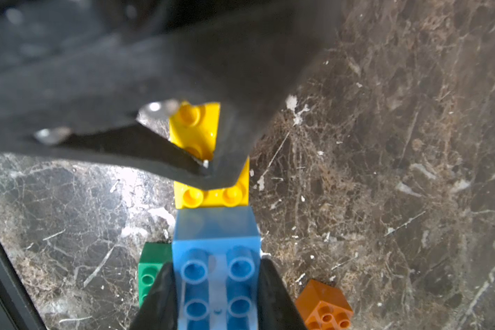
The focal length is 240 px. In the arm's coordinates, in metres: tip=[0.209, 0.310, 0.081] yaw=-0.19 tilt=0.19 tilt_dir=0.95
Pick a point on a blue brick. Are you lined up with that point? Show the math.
Blue brick: at (216, 243)
Where the gripper would land: (218, 275)
Error right in the picture ≈ 0.000 m
Error up in the picture ≈ 0.018 m
Picture right, in the arm's axes = (cos(yaw), sin(yaw)) = (cos(-0.19), sin(-0.19)) = (0.982, -0.189)
Picture up, in the arm's axes = (-sin(yaw), cos(yaw)) = (0.189, 0.982)
Move = error right × picture right + error up × picture up = 0.000 × (0.982, -0.189) + 0.018 × (0.189, 0.982) = (0.003, 0.018) m
Goal = tip + move = (0.209, 0.310) + (0.003, 0.018) = (0.212, 0.328) m
Length of the move = √(0.003² + 0.018²) = 0.018 m
Lined up (within 0.02 m)? 0.018 < 0.02, so yes
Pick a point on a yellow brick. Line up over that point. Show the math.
Yellow brick: at (193, 124)
Where the gripper would land: (218, 275)
Error right in the picture ≈ -0.009 m
Error up in the picture ≈ 0.055 m
Picture right, in the arm's axes = (cos(yaw), sin(yaw)) = (cos(-0.19), sin(-0.19)) = (0.982, -0.189)
Picture up, in the arm's axes = (-sin(yaw), cos(yaw)) = (0.189, 0.982)
Move = error right × picture right + error up × picture up = -0.009 × (0.982, -0.189) + 0.055 × (0.189, 0.982) = (0.002, 0.056) m
Goal = tip + move = (0.209, 0.310) + (0.002, 0.056) = (0.211, 0.366) m
Length of the move = √(0.002² + 0.056²) = 0.056 m
Lined up before the move (within 0.02 m)? 0.056 ≥ 0.02, so no
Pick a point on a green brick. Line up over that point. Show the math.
Green brick: at (156, 254)
Where the gripper would land: (218, 275)
Error right in the picture ≈ -0.039 m
Error up in the picture ≈ -0.043 m (measured parallel to the ground, though from here the point appears above the landing spot)
Picture right, in the arm's axes = (cos(yaw), sin(yaw)) = (cos(-0.19), sin(-0.19)) = (0.982, -0.189)
Picture up, in the arm's axes = (-sin(yaw), cos(yaw)) = (0.189, 0.982)
Move = error right × picture right + error up × picture up = -0.039 × (0.982, -0.189) + (-0.043) × (0.189, 0.982) = (-0.046, -0.035) m
Goal = tip + move = (0.209, 0.310) + (-0.046, -0.035) = (0.163, 0.275) m
Length of the move = √((-0.046)² + (-0.035)²) = 0.058 m
Lined up before the move (within 0.02 m)? 0.058 ≥ 0.02, so no
